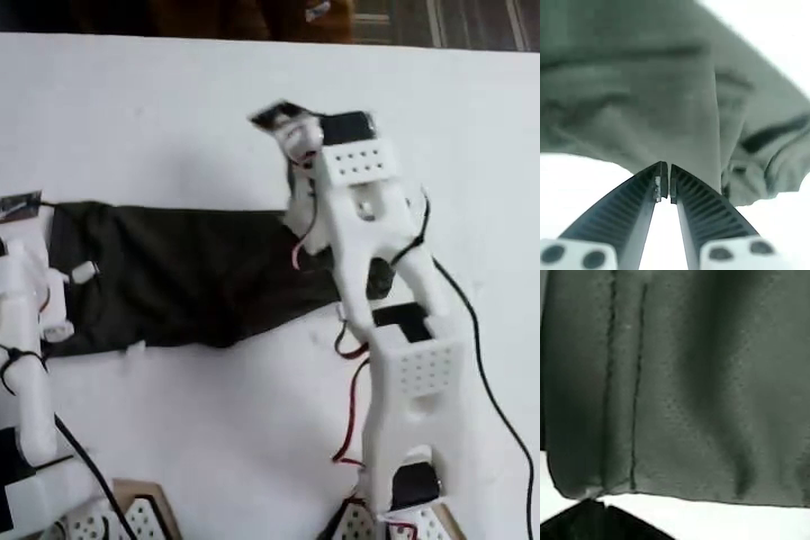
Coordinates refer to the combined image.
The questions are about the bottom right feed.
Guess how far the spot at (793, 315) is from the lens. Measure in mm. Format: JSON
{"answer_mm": 126}
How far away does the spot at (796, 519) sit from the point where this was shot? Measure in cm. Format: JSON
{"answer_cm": 16.2}
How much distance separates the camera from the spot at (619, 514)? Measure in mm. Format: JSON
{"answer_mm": 128}
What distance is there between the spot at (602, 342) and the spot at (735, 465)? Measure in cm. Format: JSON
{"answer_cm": 4.1}
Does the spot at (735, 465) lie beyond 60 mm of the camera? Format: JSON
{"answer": true}
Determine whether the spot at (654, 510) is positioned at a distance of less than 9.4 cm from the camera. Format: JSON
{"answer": false}
